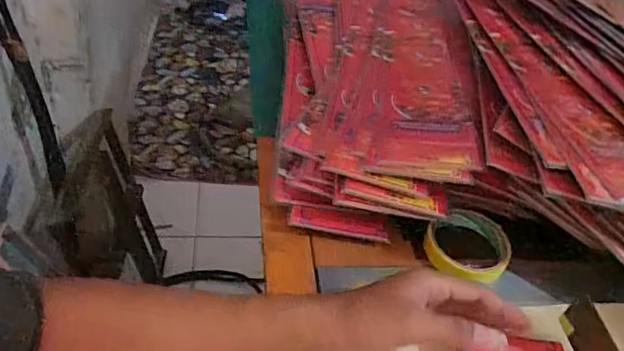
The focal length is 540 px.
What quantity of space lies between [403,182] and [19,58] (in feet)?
2.437

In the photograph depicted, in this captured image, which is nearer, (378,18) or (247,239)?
(378,18)

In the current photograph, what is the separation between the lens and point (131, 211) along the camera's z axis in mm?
1368

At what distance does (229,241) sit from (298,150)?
1.184 meters

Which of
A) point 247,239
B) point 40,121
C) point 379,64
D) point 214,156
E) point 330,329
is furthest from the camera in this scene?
point 214,156

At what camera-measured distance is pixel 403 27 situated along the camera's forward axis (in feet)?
2.825

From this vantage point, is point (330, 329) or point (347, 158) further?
point (347, 158)

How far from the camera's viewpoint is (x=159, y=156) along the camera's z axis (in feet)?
6.749

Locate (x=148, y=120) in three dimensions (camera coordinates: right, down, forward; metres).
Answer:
(-0.644, -0.218, 2.117)

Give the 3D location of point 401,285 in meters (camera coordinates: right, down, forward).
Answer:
(0.071, 0.087, 0.424)

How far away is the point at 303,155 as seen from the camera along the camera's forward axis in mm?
603

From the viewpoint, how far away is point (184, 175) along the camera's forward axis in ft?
6.505

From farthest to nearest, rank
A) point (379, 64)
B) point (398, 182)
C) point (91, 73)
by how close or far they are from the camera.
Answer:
point (91, 73) → point (379, 64) → point (398, 182)

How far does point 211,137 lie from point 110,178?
836mm

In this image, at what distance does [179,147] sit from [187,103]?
0.196 meters

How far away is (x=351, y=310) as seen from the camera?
1.424 feet

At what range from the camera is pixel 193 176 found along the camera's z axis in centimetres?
198.0

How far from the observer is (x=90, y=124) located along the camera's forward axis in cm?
127.2

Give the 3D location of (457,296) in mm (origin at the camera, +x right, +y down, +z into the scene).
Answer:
(120, 100, 445)

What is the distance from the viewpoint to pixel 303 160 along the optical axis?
605mm

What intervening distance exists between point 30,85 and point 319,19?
533 mm

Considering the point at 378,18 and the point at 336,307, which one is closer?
the point at 336,307

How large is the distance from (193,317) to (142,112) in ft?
5.887
